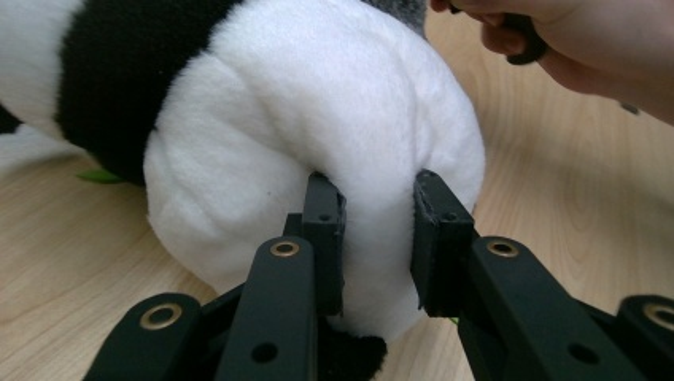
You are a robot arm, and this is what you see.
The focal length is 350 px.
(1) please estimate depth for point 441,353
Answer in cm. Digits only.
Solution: 16.5
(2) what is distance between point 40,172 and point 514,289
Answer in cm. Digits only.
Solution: 20.5
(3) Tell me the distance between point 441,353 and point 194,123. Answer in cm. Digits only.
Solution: 14.9
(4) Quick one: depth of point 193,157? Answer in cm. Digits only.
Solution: 10.4
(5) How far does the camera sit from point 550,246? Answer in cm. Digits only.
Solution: 22.7
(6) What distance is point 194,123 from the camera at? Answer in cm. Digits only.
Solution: 11.1
